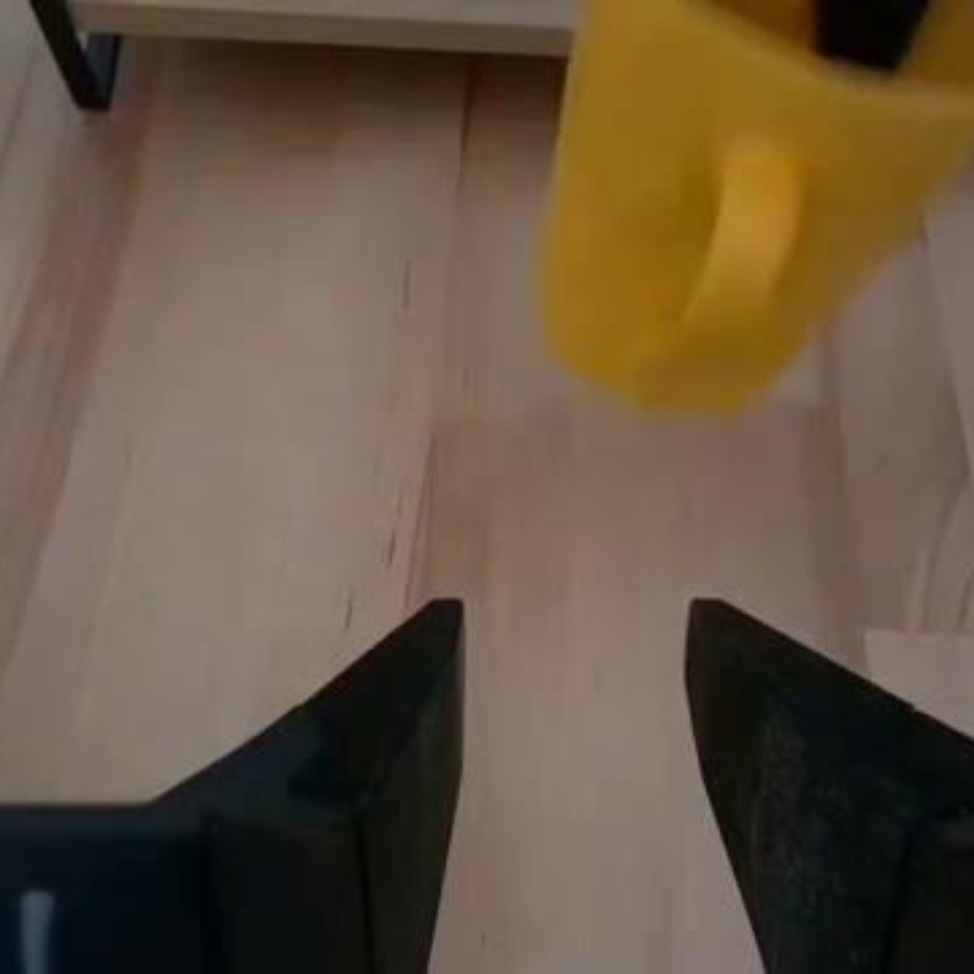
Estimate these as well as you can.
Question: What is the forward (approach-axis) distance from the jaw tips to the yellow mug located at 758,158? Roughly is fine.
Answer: 0.07 m

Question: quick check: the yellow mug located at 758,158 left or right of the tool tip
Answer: right

